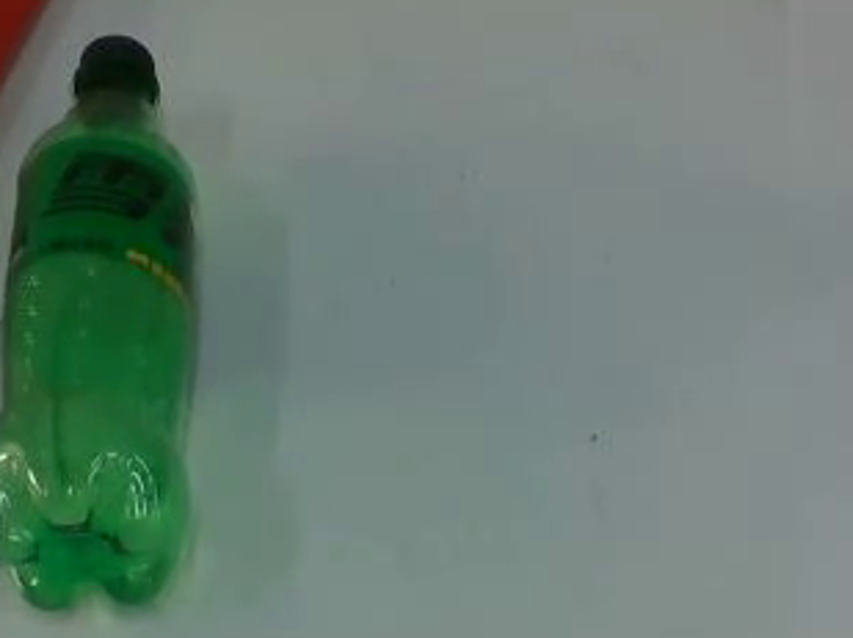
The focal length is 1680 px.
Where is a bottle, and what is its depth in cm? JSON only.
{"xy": [81, 490], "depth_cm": 46.1}
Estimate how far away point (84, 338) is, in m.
0.49
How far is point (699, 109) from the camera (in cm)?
63.3
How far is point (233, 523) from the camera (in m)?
0.52
